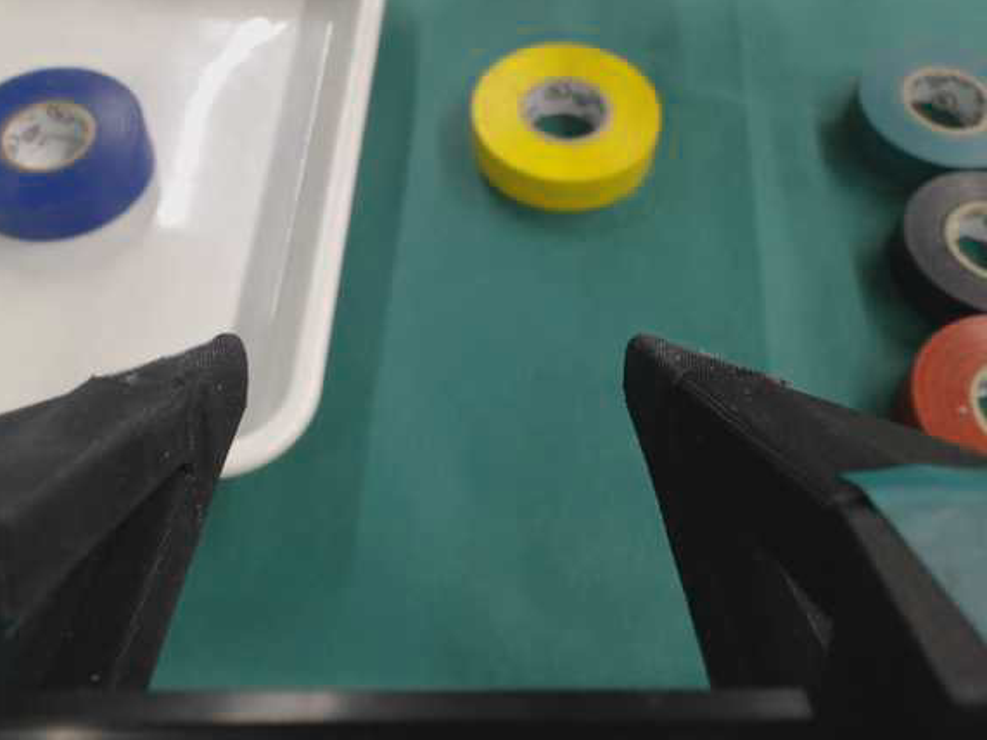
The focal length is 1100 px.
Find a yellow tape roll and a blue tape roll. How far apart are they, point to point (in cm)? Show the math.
Yellow tape roll: pixel (566, 116), depth: about 45.5 cm
Blue tape roll: pixel (50, 153), depth: about 43.6 cm
Offset across the image: about 20.8 cm
Depth offset = 45.5 - 43.6 = 1.9 cm
Straight-line distance = sqrt(offset across the image^2 + depth offset^2) = sqrt(20.8^2 + 1.9^2) = 20.9 cm
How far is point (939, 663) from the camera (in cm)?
8.6
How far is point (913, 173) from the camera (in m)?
0.430
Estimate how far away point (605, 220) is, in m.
0.430
